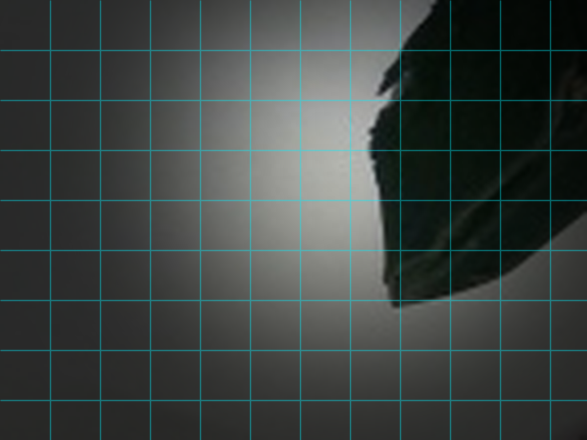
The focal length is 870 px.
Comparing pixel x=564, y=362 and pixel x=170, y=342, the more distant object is pixel x=564, y=362.
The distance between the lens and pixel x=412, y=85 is 9 centimetres.
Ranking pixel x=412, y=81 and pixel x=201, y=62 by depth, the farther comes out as pixel x=201, y=62.
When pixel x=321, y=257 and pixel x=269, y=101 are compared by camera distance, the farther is pixel x=321, y=257.
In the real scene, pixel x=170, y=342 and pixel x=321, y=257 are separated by 6 centimetres, point to point.
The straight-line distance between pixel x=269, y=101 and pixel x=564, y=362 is 17 centimetres.
